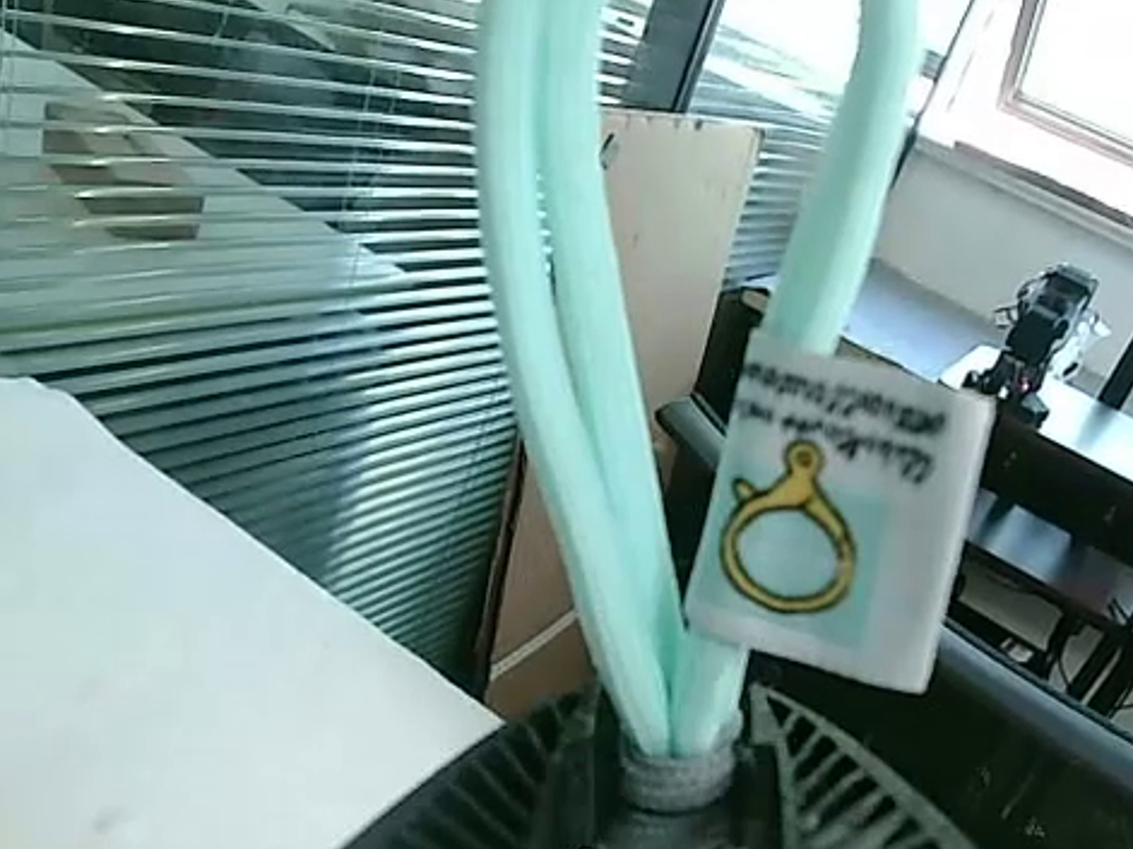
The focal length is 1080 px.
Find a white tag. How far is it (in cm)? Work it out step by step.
Position in the image: (847, 475)
Endpoints: (801, 661), (875, 367)
Size in the image = √((875 - 801)² + (661 - 367)²) = 303 px
True size ≈ 3.2 cm
Depth = focal length · true size / size in the image = 1080 · 3.2 / 303 = 11.4 cm
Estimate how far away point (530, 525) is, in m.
1.408
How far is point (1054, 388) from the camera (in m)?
1.590
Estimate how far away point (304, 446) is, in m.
1.147
